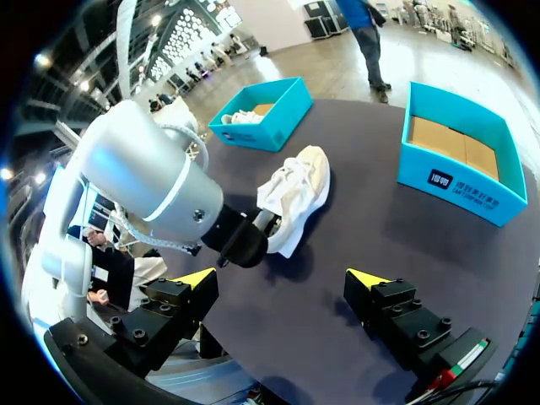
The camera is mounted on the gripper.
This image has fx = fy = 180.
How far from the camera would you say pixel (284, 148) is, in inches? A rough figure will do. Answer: Around 24 in
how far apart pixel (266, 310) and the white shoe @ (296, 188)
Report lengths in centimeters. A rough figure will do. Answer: Around 31 cm
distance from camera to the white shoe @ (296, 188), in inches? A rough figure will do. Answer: Around 15 in
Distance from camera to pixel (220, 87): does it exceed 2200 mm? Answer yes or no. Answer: Yes
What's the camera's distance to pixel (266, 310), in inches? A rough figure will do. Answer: Around 16 in
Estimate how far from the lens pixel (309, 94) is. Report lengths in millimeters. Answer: Around 626 mm
